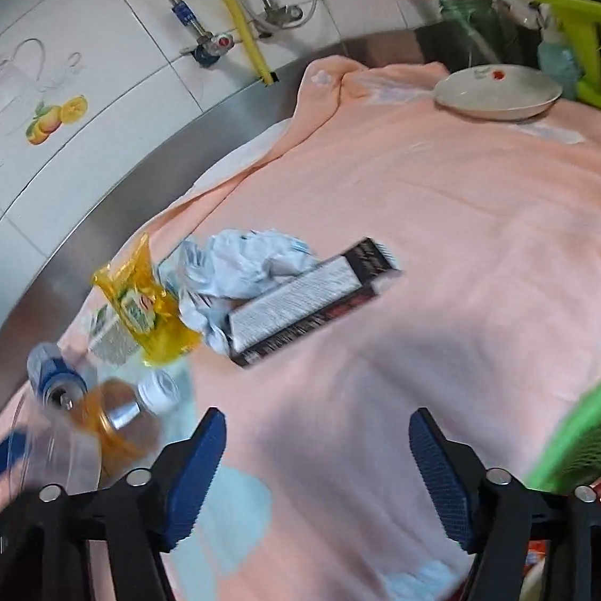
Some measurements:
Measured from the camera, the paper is 24 cm away.
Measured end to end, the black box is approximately 13 cm.
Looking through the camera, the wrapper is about 24 cm away.
